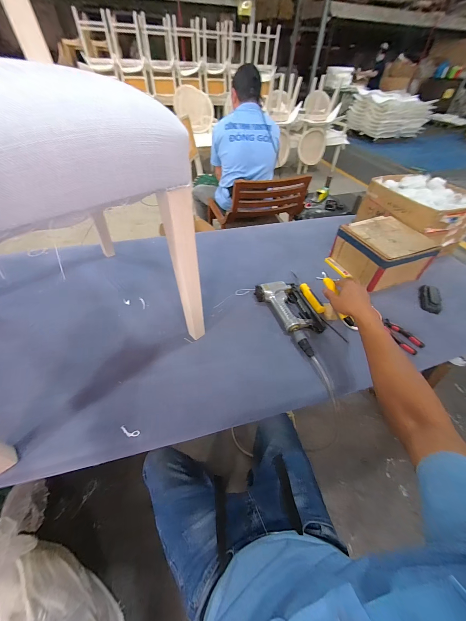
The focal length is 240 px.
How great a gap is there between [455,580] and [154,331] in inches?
23.63

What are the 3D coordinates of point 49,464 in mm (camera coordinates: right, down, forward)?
(-332, 278, 427)

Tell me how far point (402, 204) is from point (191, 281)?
815mm

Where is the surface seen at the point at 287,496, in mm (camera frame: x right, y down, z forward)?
(125, 425, 540)

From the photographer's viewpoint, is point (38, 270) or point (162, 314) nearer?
point (162, 314)

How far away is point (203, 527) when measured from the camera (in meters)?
0.529

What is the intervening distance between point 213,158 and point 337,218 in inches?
41.58

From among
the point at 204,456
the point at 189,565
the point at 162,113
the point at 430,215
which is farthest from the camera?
the point at 204,456

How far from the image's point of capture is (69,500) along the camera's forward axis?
99.7 centimetres

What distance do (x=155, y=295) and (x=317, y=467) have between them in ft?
3.596

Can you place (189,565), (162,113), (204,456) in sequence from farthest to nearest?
(204,456) → (189,565) → (162,113)

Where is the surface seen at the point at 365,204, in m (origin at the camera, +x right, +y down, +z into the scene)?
(0.528, -0.424, 0.942)

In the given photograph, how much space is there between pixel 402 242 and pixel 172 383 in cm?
80.2

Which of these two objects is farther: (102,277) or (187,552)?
(102,277)

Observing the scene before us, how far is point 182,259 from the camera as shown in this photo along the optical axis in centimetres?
44.4

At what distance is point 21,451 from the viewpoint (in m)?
0.438

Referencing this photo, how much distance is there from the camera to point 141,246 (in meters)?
0.911

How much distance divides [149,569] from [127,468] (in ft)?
1.147

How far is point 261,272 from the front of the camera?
0.833 m

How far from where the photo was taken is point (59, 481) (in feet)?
3.442

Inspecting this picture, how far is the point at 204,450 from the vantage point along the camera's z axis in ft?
3.984

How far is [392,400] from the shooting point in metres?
0.398

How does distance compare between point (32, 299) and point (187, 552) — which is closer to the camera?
point (187, 552)
